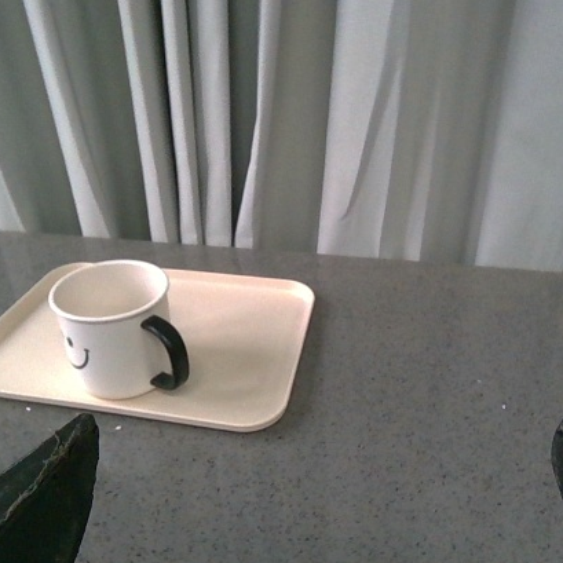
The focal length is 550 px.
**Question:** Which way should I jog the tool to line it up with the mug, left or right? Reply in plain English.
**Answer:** To line up with the mug, the gripper must shift left.

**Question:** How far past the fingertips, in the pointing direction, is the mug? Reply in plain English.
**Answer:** Measured along the approach axis, the fingertips are short of the mug by 281 mm.

